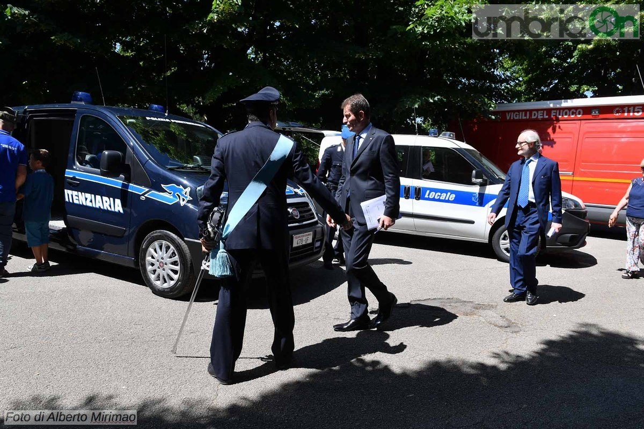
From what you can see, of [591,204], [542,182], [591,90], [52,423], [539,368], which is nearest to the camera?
[52,423]

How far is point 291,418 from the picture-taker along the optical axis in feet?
10.2

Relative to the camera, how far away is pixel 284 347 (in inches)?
149

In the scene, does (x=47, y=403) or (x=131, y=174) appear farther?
(x=131, y=174)

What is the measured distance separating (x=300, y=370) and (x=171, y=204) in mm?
2207

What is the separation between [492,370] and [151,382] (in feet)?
7.48

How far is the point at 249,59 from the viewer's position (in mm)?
11344

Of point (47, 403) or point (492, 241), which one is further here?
point (492, 241)

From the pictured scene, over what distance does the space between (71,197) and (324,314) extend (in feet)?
10.2

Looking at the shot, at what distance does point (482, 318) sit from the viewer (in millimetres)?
5055

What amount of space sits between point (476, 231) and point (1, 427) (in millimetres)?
6476

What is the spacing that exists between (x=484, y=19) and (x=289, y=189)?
8171 mm

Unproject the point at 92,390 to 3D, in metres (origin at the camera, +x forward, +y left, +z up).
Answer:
(3.40, 1.40, -1.08)

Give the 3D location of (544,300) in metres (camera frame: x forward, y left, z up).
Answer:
(5.78, -2.31, -0.89)

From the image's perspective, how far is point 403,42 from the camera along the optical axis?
459 inches

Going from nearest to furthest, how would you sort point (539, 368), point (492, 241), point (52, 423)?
point (52, 423), point (539, 368), point (492, 241)

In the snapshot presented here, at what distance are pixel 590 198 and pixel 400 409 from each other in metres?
8.57

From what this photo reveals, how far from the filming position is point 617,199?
9.95 m

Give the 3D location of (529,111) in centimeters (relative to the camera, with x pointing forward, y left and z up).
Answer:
(1150, -430, 214)

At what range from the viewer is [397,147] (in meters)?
8.77

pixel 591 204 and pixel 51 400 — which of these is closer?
pixel 51 400

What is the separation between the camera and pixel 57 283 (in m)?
5.91

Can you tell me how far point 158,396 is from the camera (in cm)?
335
